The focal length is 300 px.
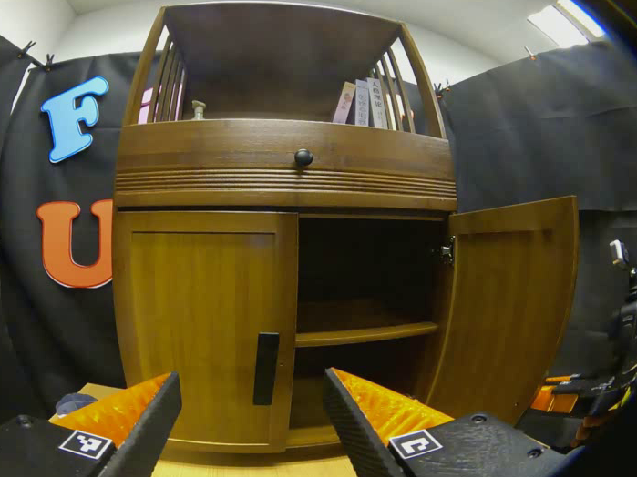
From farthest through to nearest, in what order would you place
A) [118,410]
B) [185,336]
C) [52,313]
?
[52,313], [185,336], [118,410]

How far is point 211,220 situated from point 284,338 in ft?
0.68

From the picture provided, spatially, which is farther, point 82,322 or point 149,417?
point 82,322

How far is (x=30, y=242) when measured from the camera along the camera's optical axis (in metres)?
0.53

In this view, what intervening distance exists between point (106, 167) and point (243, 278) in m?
0.63

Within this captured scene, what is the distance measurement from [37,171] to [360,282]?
1.01 meters

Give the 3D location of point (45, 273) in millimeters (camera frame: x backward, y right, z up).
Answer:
(-554, -768, -114)

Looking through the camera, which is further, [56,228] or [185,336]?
[56,228]

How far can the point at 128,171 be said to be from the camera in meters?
0.32

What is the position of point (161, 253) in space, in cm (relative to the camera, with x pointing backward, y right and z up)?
(-33.8, -20.2, -2.2)

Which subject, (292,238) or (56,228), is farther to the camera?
(56,228)

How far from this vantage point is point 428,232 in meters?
0.49

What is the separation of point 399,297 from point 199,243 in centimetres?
41.7

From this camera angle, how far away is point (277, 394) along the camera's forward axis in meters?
0.38

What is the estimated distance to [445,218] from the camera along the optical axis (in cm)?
44.2

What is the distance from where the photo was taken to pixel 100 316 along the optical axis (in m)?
0.64

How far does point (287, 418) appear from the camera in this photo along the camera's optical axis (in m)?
0.39

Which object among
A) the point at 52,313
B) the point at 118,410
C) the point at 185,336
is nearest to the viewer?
the point at 118,410

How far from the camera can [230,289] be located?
36.5 cm

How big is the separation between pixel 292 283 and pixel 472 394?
0.34 m

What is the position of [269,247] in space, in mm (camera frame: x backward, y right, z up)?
(-375, -64, -13)

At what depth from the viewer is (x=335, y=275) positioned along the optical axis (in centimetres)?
72.3

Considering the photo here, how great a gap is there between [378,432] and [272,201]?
32.7 centimetres
